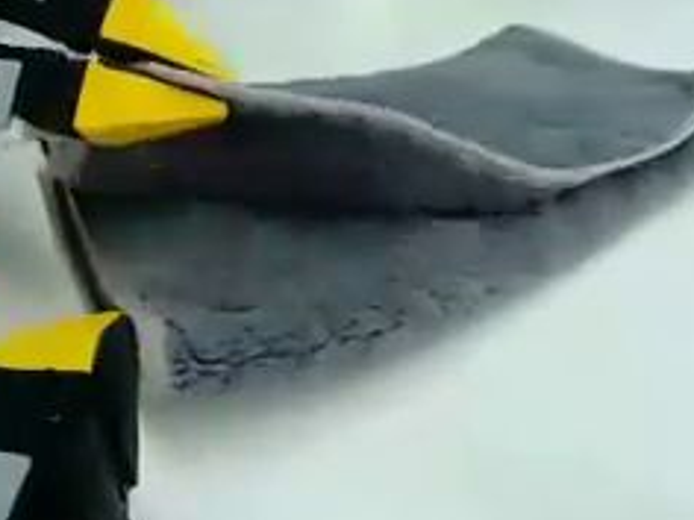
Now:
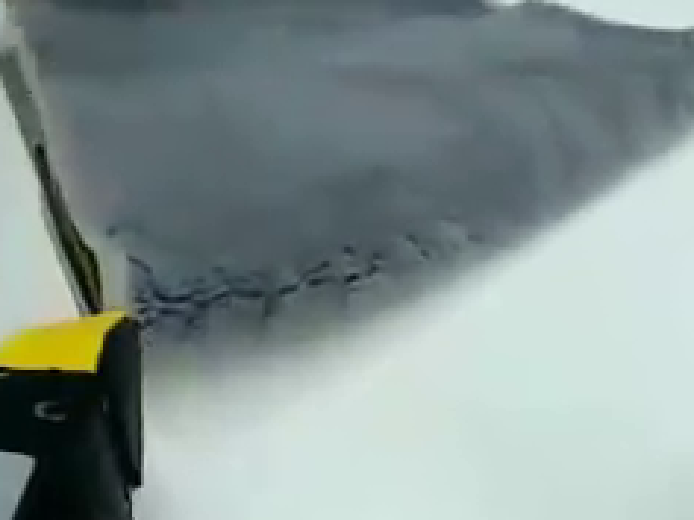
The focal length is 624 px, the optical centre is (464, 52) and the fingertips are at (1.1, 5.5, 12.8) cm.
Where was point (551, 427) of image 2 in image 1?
[560, 470]
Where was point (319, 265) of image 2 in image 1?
[348, 324]
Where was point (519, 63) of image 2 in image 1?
[528, 106]
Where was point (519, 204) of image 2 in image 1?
[532, 254]
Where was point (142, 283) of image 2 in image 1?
[178, 344]
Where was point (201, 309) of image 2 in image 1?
[237, 370]
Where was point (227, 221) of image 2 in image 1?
[256, 276]
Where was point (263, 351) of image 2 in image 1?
[288, 398]
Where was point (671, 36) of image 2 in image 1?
[677, 78]
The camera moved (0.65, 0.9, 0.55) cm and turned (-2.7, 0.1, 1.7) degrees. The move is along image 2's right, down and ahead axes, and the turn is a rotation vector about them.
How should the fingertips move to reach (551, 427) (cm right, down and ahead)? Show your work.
In image 1: (560, 470)
Lens distortion: too large to triangulate
Depth by eye ≈ 13.4 cm
Right of the camera ≈ 2.2 cm
Down from the camera ≈ 9.4 cm
From the fingertips = (right, down, depth) - fingertips = (2.2, 9.4, 13.4) - (1.1, 5.5, 12.8) = (1.1, 3.9, 0.6) cm
If I closed now, would that point be between the fingertips? no
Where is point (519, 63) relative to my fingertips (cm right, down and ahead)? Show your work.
In image 1: (528, 106)
Lens distortion: too large to triangulate
Depth by eye ≈ 31.5 cm
Right of the camera = (x - centre x) * depth / focal length = (519 - 464) * 31.5 / 624 = 2.8 cm
Down from the camera = (y - centre y) * depth / focal length = (63 - 52) * 31.5 / 624 = 0.6 cm
From the fingertips = (right, down, depth) - fingertips = (2.8, 0.6, 31.5) - (1.1, 5.5, 12.8) = (1.7, -4.9, 18.7) cm
If I closed now, would that point be between the fingertips? no
